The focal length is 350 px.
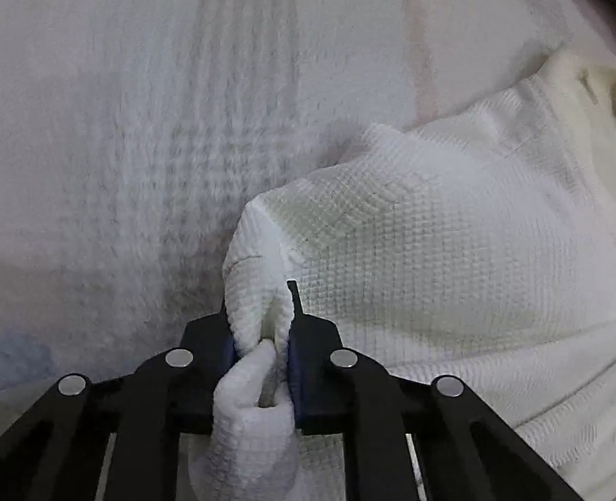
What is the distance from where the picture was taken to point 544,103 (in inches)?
5.21

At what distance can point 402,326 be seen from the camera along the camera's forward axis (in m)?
0.12

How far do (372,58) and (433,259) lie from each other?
0.08 m

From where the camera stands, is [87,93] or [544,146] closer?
[87,93]

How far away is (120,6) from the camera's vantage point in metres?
0.11

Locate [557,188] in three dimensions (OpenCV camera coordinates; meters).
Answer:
(0.118, -0.024, 0.131)

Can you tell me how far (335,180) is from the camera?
0.11 m

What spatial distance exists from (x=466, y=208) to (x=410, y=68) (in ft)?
0.21

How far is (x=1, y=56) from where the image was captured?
0.315 ft

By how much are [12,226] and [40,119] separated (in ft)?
0.15

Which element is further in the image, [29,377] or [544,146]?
[544,146]

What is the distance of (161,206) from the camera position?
0.376ft

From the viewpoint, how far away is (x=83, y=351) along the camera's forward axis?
108 millimetres

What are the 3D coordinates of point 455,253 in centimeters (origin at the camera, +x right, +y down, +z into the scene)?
(5.0, 0.2, 11.2)

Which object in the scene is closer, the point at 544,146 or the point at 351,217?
the point at 351,217

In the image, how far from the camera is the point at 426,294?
0.368 feet

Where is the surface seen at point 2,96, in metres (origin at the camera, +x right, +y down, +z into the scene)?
(-0.134, -0.064, 0.098)

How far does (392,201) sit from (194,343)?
73 millimetres

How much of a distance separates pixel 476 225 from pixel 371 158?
0.147 ft

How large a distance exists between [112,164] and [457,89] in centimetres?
14.6

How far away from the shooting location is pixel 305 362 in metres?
0.08
